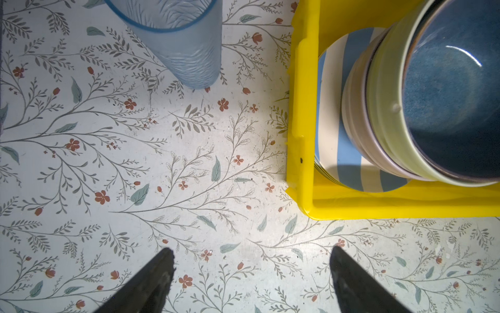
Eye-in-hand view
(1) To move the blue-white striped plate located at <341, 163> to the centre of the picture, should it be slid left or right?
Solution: left
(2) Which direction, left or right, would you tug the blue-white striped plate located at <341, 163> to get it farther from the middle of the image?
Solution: right
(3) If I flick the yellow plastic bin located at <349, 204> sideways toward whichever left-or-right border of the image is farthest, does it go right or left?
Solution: left
